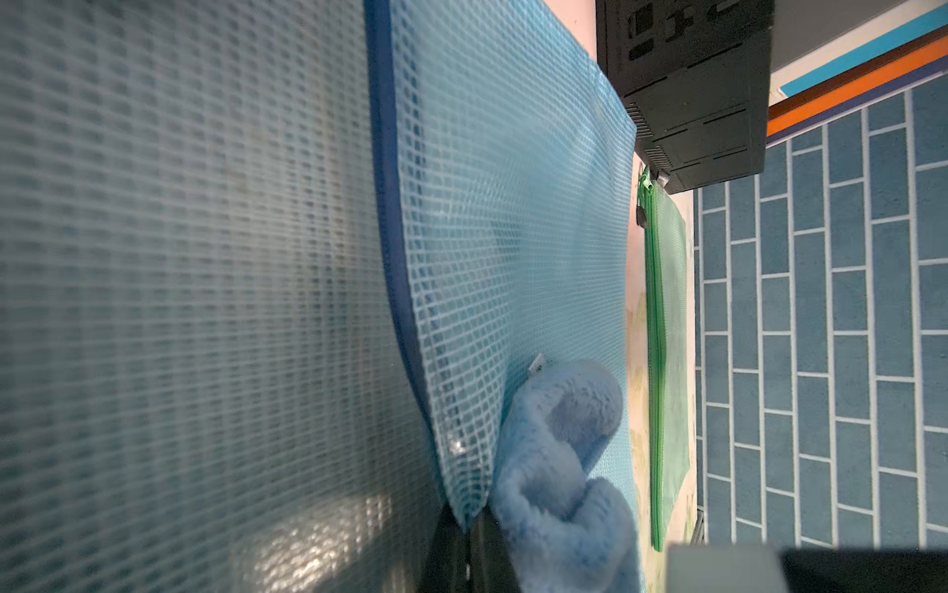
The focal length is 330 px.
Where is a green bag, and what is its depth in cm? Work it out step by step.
Location: (656, 213)
Edge pixels: (660, 187), (674, 505)
Span in pixels = sqrt((674 - 660)^2 + (505 - 187)^2) = 318 px
Actual span: about 35.1 cm
Depth = focal length * actual span / span in pixels = 330 * 35.1 / 318 = 36.4 cm
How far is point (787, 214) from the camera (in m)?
0.560
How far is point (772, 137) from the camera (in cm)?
31.2
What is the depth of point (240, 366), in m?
0.062
